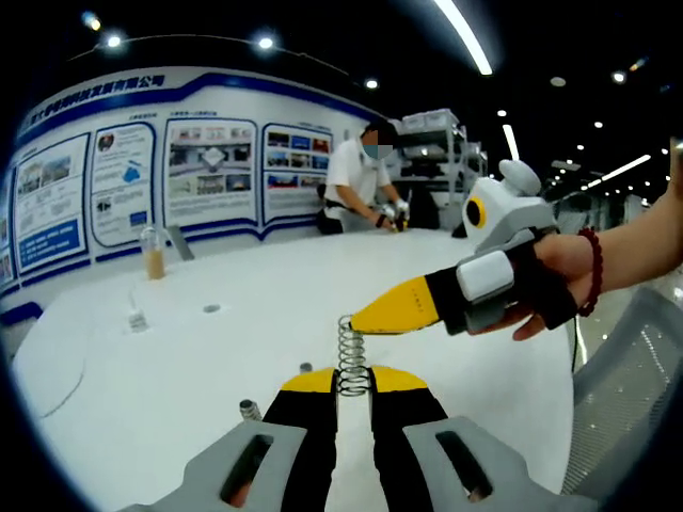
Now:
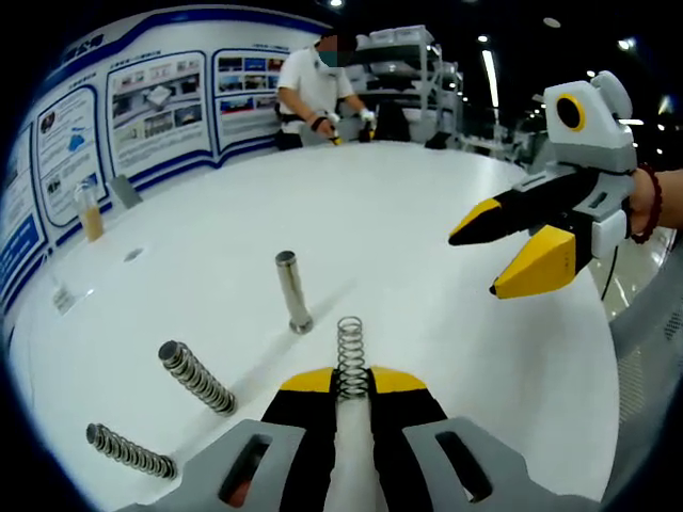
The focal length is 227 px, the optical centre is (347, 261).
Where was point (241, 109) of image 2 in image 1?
[286, 185]
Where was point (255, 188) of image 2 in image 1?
[310, 273]
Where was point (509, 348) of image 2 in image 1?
[478, 385]
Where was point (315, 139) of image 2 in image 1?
[354, 224]
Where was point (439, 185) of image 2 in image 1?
hidden
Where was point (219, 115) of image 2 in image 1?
[266, 188]
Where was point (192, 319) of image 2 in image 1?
[284, 361]
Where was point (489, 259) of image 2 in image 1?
[478, 336]
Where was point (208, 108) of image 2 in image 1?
[257, 179]
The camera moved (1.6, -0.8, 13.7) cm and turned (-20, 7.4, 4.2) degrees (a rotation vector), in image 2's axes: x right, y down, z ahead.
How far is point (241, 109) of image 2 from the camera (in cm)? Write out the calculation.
Match in image 1: (286, 185)
Lens distortion: too large to triangulate
Depth by eye ~ 167.3 cm
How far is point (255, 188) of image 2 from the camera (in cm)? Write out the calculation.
Match in image 1: (310, 273)
Lens distortion: too large to triangulate
Depth by eye ~ 47.0 cm
